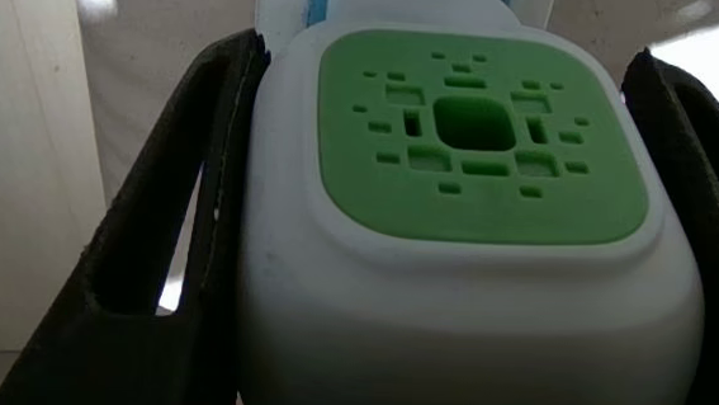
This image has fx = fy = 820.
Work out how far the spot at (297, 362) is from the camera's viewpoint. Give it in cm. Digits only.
7.8
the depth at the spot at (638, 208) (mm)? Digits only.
82
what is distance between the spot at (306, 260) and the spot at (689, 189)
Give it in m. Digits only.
0.044
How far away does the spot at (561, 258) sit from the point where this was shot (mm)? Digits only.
78
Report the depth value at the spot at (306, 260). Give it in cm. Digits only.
7.8
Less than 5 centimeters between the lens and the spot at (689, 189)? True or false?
false
